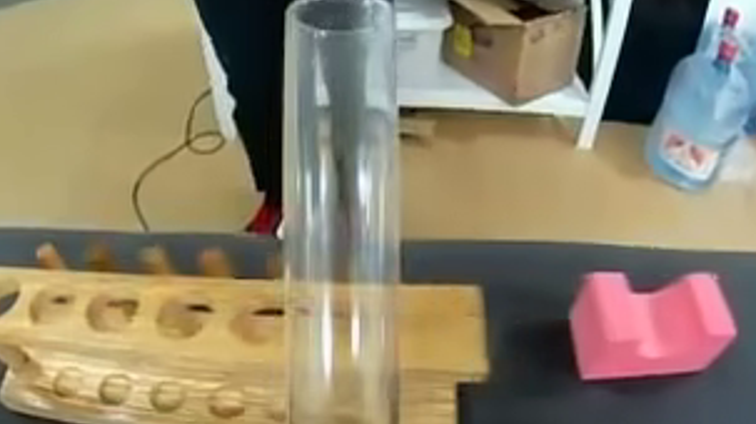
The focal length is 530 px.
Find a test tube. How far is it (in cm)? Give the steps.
Position in the image: (340, 128)
Opposite edges: (290, 396), (397, 396)
Span in pixels = 397 − 290 = 107 px
Physical span ≈ 2.0 cm
Distance from the camera = focal length × physical span ÷ span in pixels = 530 × 2.0 ÷ 107 = 9.9 cm
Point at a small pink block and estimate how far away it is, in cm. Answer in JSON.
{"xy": [674, 330], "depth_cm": 23.9}
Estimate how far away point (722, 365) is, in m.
0.250
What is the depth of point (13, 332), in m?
0.177
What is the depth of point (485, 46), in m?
1.355
